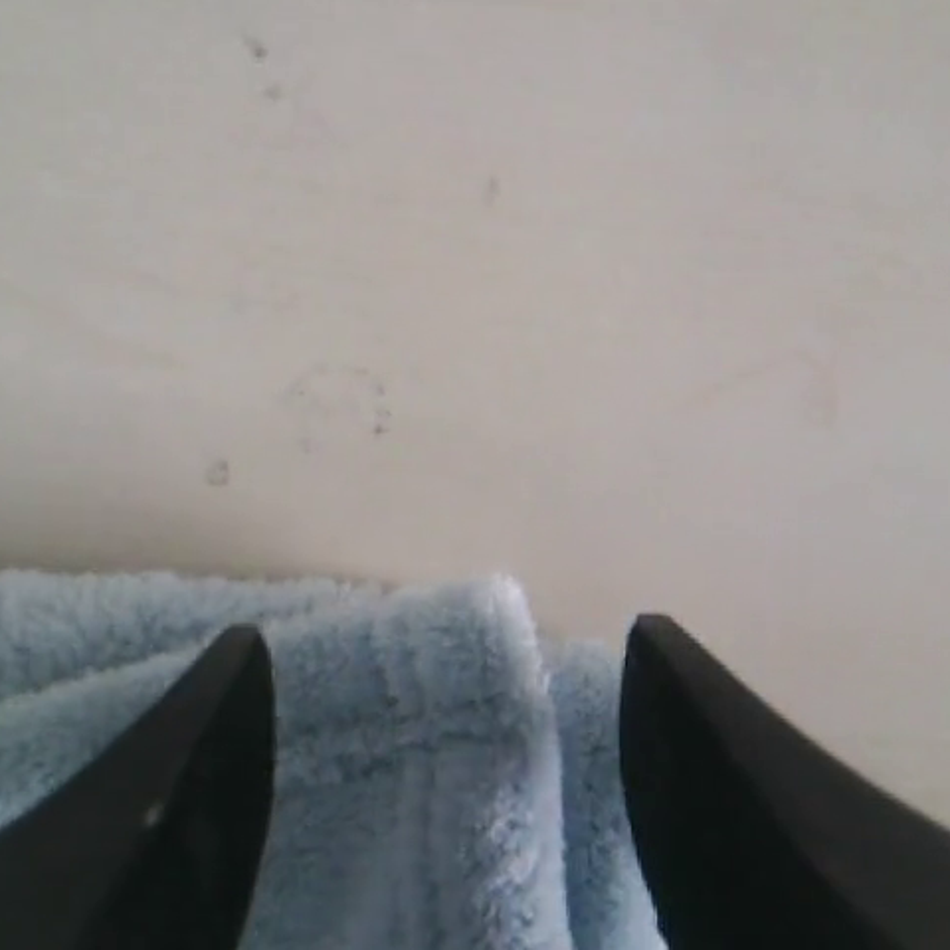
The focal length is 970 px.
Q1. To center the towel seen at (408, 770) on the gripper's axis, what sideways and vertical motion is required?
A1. left by 0.5 cm and down by 2.1 cm

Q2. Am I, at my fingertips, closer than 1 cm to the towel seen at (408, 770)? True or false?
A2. false

